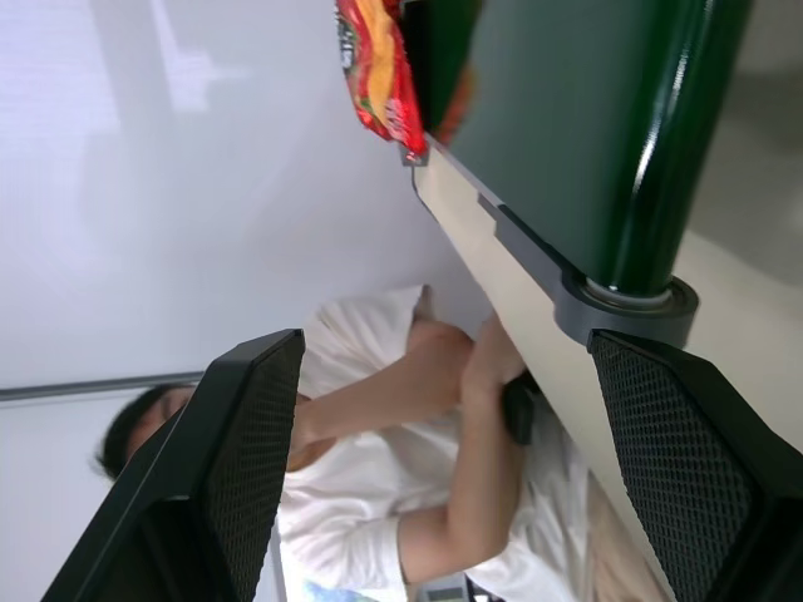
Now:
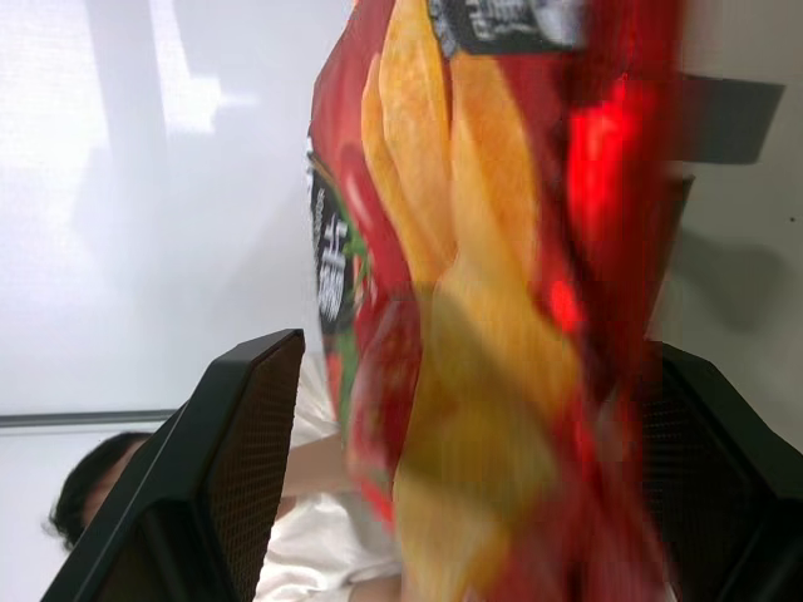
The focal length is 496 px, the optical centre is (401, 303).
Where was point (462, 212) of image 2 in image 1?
out of view
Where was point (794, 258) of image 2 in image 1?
out of view
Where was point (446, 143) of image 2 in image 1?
out of view
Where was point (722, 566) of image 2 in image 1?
on the gripper
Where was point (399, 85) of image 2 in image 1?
out of view
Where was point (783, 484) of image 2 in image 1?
on the gripper
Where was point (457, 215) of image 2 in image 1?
out of view
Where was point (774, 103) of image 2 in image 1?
out of view
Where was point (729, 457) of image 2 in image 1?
on the gripper
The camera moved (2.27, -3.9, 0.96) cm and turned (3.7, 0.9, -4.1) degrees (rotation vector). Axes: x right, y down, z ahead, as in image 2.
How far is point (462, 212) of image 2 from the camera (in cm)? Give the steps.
Match in image 1: out of view, so can't triangulate
Depth by eye ≈ 7.5 cm
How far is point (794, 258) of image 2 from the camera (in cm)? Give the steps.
Match in image 1: out of view, so can't triangulate
Depth by eye ≈ 12.9 cm
